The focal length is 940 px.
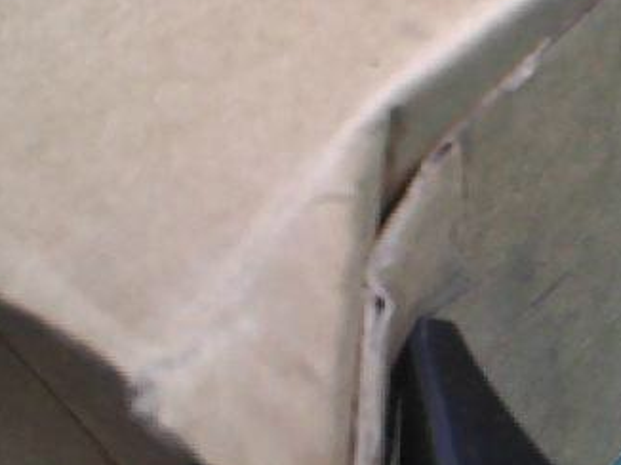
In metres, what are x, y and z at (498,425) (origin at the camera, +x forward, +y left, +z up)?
(0.093, -0.018, -0.019)

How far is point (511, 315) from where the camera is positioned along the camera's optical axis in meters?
0.14

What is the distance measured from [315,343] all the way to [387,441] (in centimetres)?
2.4

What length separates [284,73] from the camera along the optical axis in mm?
101

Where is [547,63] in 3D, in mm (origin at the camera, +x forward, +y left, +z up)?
(113, -29, 21)

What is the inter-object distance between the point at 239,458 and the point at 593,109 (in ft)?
0.25

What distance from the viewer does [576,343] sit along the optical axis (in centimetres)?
17.5

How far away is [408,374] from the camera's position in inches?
4.12

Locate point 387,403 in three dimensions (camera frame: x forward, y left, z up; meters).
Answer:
(0.105, -0.008, -0.018)

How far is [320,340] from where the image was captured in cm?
9.0

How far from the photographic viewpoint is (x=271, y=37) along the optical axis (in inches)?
4.13

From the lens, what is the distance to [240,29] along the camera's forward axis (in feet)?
0.35

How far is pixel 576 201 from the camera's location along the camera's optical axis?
5.57 inches

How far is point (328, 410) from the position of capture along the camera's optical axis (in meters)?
0.09
